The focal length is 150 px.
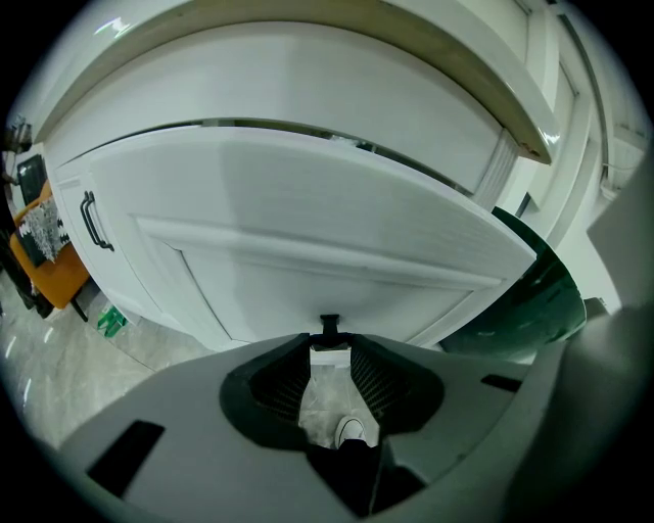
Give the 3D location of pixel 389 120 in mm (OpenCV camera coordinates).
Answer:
(48, -112, 94)

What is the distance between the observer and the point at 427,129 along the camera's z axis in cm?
9.6

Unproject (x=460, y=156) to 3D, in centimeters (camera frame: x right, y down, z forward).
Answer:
(12.8, -10.1, 10.8)

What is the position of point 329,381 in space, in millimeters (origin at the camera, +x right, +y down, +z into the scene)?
(-4, 444, 473)

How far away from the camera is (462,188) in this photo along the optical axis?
0.431ft

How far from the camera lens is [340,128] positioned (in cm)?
10.0

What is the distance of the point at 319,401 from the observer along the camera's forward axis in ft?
1.370

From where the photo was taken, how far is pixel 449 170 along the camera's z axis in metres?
0.118

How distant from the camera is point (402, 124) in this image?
3.77 inches

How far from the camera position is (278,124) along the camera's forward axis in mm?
97

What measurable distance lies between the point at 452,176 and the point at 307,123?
5.76 inches

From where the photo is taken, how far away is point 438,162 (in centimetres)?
11.5

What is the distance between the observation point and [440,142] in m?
0.102
